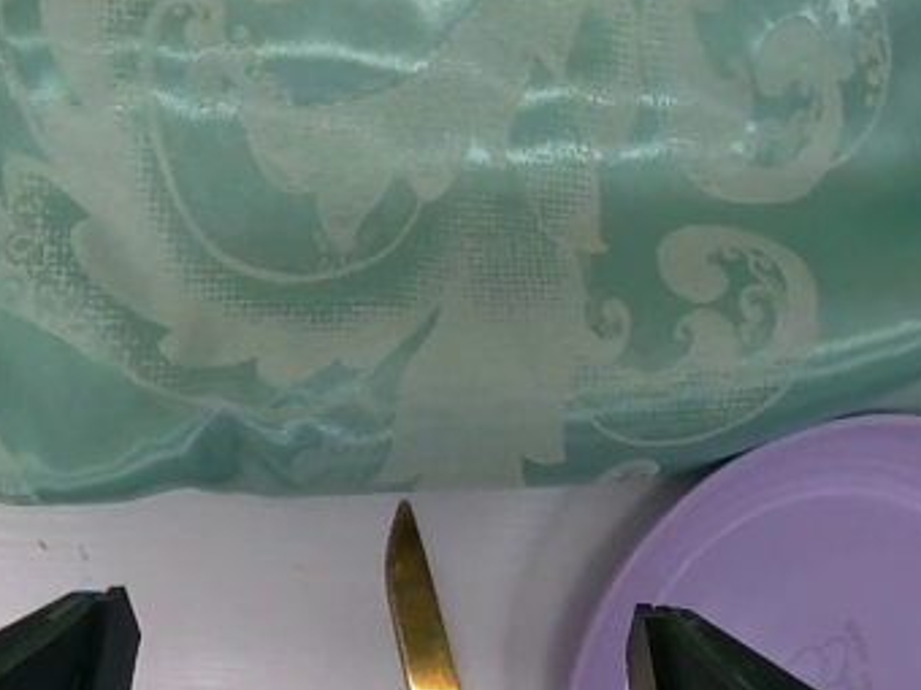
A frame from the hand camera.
**Picture-wise, does getting the cloth at <304, 169> to the plate at <895, 556> require moving it down or up?
Options: up | down**
down

**would moving the gripper left put more distance between it and the cloth at <304, 169>?
Options: Yes | No**
No

**In this wrist camera shot, should the plate at <895, 556> be moved to the right or to the left to line up with the gripper?
Options: left | right**
left

